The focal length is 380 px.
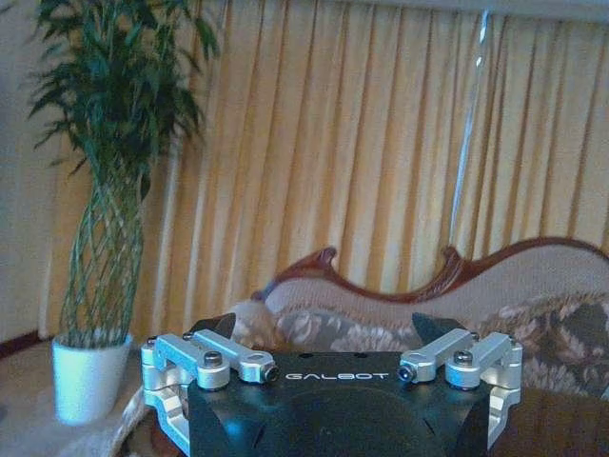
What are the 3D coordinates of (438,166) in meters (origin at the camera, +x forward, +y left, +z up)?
(2.201, -0.778, 0.395)

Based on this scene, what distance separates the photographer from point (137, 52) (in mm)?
1576

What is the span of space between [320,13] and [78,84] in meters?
1.432

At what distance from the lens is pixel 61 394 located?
1636 mm

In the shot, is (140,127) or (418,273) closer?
(140,127)

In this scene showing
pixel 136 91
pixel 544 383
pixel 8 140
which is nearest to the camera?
pixel 544 383

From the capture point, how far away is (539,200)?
2.213m

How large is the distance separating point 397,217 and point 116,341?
5.365 feet

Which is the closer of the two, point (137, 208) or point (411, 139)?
point (137, 208)

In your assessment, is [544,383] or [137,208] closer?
[544,383]

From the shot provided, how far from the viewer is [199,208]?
2.308m

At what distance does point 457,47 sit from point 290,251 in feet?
5.129

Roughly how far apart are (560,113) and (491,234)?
81.3 cm

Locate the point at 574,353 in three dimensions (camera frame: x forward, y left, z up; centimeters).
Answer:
(139.6, -100.7, -45.2)

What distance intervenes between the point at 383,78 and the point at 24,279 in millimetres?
2465

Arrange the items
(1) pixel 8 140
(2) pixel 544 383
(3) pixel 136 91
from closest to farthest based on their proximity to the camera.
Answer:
(2) pixel 544 383 < (3) pixel 136 91 < (1) pixel 8 140

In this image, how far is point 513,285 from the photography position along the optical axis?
5.398 ft

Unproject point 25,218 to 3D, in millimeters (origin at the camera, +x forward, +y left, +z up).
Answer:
(2173, 1643, 87)

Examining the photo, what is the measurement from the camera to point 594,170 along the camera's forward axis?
2179mm

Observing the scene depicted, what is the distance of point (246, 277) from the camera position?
2.342 m

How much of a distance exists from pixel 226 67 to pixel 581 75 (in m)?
2.101

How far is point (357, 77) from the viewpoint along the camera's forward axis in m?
2.235

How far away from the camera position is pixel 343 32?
2236 mm
